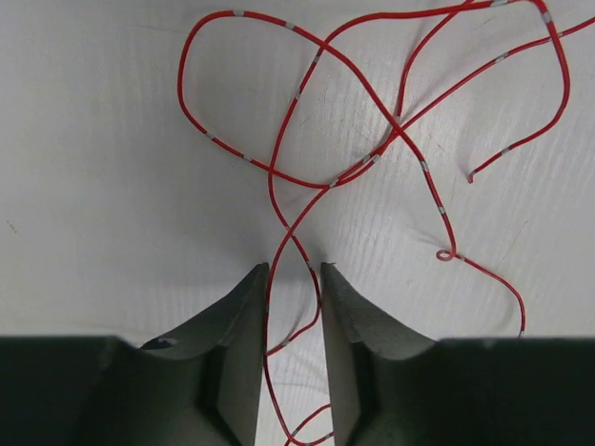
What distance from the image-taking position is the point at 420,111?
128mm

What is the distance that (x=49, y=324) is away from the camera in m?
0.148

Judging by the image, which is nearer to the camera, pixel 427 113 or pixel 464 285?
pixel 427 113

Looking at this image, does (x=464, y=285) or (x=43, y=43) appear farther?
(x=464, y=285)

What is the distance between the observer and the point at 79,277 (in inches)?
5.56

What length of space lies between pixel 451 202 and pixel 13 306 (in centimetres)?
17.5

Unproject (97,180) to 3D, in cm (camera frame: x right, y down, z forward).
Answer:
(-7.0, -1.5, 12.7)

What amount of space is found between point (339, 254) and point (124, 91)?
94 mm

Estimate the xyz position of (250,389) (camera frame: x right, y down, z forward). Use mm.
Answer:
(-13, 42, 93)

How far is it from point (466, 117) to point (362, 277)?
7.1 cm

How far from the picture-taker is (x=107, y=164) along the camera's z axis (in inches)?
4.94

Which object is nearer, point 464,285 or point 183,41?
point 183,41

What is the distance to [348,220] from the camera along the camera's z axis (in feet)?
0.463

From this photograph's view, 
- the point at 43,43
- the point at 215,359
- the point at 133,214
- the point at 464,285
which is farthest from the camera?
the point at 464,285

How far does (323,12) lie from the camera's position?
0.114 m

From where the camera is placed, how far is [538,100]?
0.130 meters

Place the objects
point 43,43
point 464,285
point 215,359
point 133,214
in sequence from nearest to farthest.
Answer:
point 215,359 → point 43,43 → point 133,214 → point 464,285

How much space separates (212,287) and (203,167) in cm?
4.9

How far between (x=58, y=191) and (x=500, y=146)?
0.158m

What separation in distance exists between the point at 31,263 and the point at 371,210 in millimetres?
129

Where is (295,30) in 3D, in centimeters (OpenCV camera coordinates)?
(-0.1, -5.9, 11.4)

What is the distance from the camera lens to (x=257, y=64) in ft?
0.387

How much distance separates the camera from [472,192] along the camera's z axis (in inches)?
5.55
